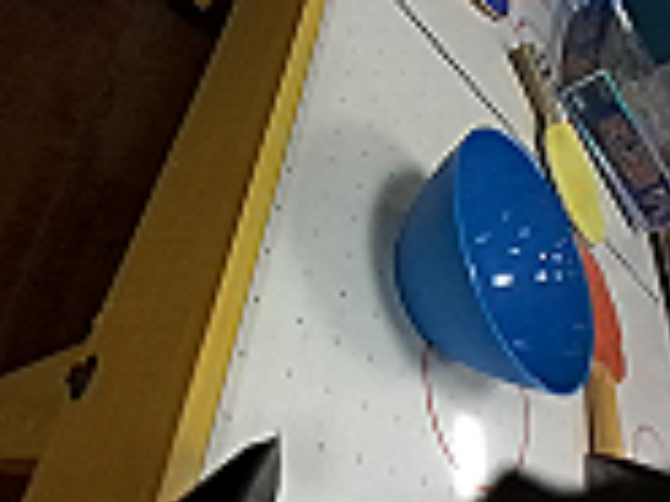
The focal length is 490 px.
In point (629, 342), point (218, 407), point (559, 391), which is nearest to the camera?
point (218, 407)

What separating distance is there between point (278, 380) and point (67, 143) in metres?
0.998

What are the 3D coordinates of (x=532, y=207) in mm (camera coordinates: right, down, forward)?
(136, -30, 334)

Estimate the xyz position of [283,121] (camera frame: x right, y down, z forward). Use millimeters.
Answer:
(-25, -64, 244)

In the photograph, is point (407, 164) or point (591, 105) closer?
point (407, 164)

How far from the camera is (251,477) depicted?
101mm

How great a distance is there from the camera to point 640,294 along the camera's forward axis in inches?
26.90

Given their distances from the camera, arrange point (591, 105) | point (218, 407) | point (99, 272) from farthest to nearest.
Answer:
point (99, 272) > point (591, 105) > point (218, 407)

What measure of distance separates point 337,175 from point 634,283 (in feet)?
1.895

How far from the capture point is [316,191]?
271mm

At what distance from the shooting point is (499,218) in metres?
0.341

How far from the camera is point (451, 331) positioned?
10.00 inches

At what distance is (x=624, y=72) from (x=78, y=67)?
105.9cm

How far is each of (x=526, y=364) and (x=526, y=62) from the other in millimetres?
404

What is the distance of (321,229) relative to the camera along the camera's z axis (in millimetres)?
265

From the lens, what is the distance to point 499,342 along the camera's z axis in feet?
0.744

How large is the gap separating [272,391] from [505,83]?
46.2 cm

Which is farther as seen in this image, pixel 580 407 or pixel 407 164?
pixel 580 407

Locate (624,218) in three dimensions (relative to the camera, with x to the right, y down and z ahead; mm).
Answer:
(448, -50, 745)

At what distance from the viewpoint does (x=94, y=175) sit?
103.7 centimetres

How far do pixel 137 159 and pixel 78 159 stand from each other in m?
0.124

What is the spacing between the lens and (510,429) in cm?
34.0

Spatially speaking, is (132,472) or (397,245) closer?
(132,472)
